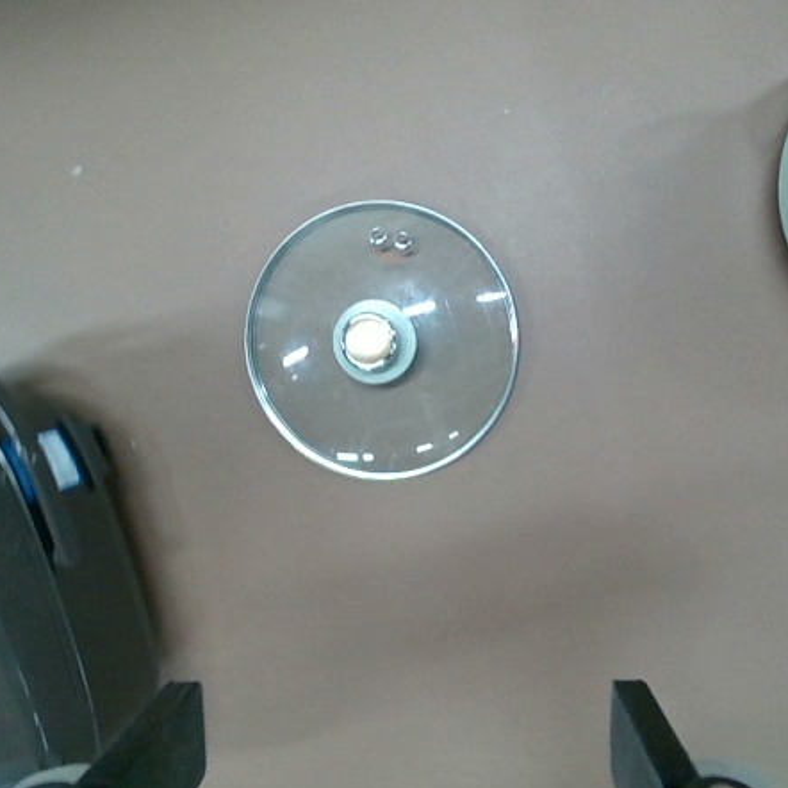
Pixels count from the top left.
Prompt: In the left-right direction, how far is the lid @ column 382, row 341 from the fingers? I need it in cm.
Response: left by 4.6 centimeters

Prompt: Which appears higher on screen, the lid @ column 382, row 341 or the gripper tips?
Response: the lid @ column 382, row 341

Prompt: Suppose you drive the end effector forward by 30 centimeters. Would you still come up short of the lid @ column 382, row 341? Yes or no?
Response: yes

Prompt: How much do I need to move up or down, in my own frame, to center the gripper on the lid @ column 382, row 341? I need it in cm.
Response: up by 10.2 centimeters

